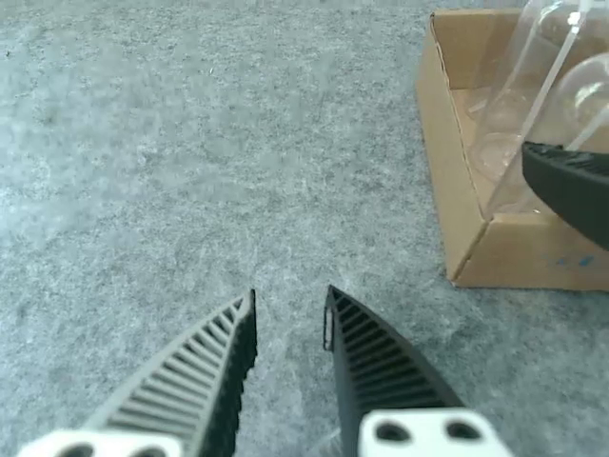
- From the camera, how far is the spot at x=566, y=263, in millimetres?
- 175 millimetres
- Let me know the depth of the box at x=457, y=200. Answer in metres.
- 0.190 metres
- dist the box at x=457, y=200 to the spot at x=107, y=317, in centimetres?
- 16.1 centimetres
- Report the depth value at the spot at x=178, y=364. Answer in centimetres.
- 9.4 centimetres
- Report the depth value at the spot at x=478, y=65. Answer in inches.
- 10.5 inches
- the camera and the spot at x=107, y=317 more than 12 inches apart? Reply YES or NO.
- NO
